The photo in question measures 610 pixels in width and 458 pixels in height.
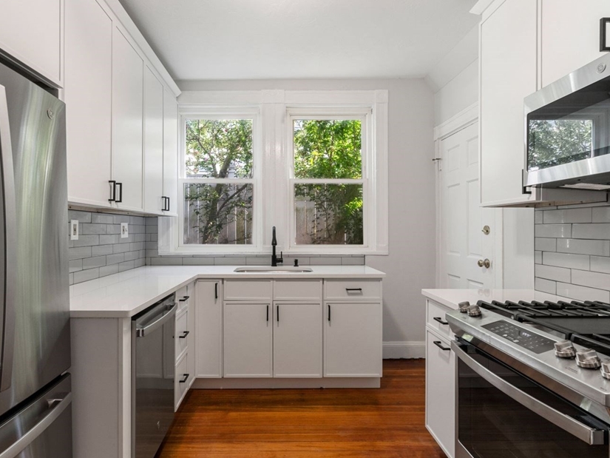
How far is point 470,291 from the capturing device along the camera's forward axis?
208 centimetres

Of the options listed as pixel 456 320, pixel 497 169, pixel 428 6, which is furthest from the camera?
pixel 428 6

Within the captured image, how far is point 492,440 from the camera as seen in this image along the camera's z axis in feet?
4.46

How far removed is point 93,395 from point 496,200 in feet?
6.71

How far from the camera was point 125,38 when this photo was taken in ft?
7.35

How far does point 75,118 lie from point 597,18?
2066 mm

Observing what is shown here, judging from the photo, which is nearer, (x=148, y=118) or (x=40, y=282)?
(x=40, y=282)

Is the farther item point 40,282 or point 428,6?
point 428,6

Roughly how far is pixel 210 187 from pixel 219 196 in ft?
0.41

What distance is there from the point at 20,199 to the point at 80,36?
1.04 meters

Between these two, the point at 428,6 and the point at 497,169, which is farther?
the point at 428,6

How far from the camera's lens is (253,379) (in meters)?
2.86

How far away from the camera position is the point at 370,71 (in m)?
3.39

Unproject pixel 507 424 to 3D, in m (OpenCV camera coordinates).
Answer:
(0.67, 0.65, 1.27)

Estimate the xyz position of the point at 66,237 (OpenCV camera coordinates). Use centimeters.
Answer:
(-87, 3, 133)

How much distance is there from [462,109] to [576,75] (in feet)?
6.00

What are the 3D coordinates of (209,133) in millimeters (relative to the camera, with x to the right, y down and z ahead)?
(-922, -915, 3591)

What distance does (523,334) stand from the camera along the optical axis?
1.24 m

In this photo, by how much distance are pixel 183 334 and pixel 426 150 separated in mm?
2640

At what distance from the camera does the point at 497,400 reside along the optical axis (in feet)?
4.38

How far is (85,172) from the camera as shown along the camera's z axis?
1.71 meters

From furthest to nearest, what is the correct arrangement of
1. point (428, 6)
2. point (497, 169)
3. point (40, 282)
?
point (428, 6) → point (497, 169) → point (40, 282)

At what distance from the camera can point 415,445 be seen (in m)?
2.15
